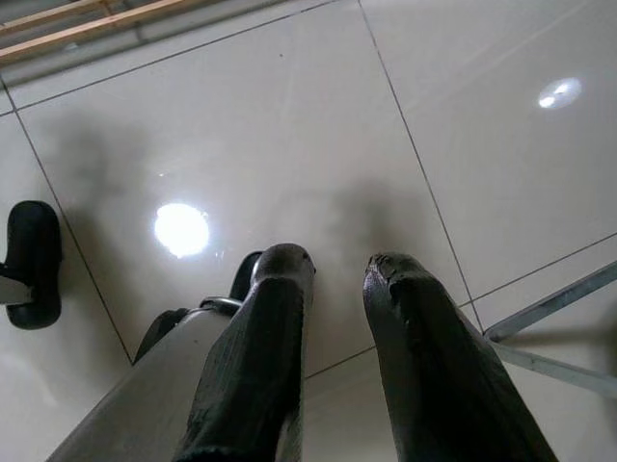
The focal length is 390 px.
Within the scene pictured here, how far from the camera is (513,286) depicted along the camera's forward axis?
67.9 centimetres

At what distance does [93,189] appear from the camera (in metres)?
0.606

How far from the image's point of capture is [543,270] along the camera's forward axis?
0.683 m

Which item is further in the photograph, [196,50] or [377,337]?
[196,50]

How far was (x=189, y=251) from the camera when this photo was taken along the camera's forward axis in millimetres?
619

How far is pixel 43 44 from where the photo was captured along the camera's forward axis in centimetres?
57.6

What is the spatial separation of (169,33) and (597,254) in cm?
81.4

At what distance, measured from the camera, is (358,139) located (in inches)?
25.34

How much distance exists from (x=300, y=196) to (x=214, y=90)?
0.216 meters

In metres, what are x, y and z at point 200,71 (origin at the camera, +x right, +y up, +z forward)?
(-0.171, 0.245, 0.615)

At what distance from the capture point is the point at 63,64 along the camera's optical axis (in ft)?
1.943

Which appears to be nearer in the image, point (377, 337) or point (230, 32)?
point (377, 337)

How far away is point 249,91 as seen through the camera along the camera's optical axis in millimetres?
623

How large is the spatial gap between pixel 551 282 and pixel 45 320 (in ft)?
2.696

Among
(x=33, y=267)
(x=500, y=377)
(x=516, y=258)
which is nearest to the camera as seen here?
(x=500, y=377)

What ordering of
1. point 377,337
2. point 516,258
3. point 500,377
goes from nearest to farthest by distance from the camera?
1. point 500,377
2. point 377,337
3. point 516,258

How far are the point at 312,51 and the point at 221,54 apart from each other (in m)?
0.146

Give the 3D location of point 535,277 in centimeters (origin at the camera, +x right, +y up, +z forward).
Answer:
(39.8, -8.9, 68.1)

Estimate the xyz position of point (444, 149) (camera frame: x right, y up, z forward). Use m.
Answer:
(0.232, 0.131, 0.664)

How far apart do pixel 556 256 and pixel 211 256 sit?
0.594m

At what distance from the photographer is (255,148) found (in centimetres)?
62.6

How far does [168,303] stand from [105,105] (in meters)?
0.324
